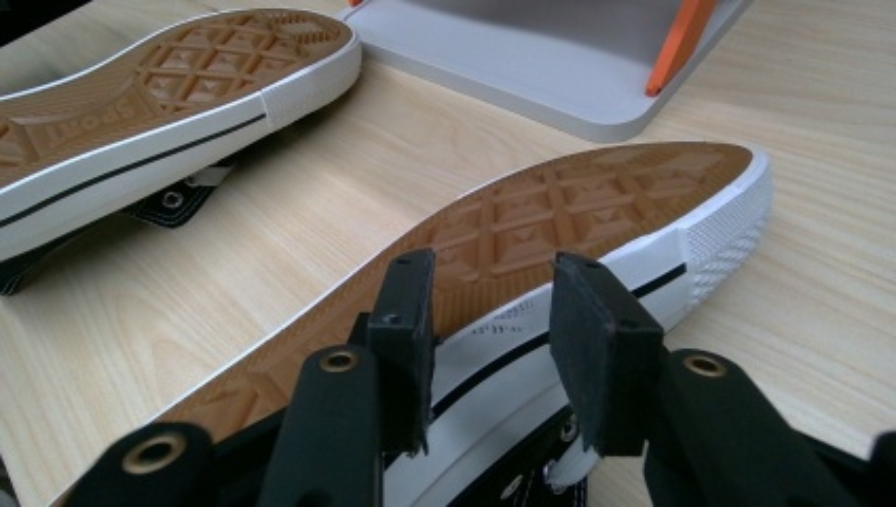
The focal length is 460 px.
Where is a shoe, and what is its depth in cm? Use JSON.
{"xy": [117, 136], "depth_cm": 20.2}
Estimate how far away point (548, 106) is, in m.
0.24
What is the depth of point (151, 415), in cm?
18.9
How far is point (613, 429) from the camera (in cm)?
7.1
